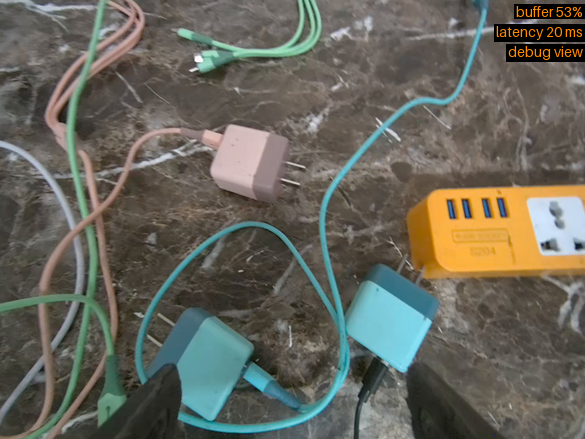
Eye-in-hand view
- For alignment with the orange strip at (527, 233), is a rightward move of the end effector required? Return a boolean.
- true
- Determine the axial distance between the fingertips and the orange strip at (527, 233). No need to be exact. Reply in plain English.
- Looks like 76 millimetres.
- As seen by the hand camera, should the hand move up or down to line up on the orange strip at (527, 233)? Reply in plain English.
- Up, in the image.
